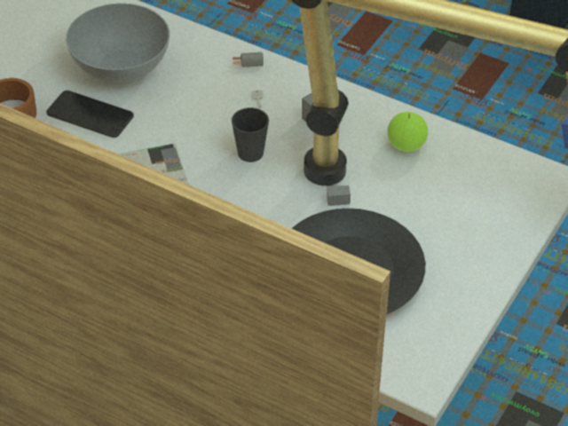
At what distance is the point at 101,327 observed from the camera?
2.09 meters

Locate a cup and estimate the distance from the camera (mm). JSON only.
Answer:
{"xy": [250, 133], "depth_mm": 2591}

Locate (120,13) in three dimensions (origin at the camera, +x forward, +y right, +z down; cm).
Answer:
(285.5, -31.4, -38.2)

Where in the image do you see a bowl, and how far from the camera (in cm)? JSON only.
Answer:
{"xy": [118, 42], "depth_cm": 286.4}

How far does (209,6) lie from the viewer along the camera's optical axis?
13.330ft

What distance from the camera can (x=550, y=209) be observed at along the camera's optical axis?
258.2 cm

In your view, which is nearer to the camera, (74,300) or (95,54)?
(74,300)

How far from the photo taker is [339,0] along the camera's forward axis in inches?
92.06

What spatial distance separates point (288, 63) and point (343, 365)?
111.1cm

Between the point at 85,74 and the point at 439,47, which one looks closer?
the point at 85,74

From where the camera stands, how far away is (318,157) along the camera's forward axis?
8.493 feet

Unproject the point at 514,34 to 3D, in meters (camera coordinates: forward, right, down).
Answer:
(2.332, 0.360, -0.280)

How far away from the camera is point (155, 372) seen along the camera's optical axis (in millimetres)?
2089

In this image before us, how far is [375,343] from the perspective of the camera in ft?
5.82

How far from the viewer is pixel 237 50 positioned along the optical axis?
2867 mm

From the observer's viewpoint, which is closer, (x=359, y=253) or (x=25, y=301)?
(x=25, y=301)

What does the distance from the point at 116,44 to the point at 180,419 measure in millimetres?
969

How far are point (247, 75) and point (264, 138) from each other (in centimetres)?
23.3

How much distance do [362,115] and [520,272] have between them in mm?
456
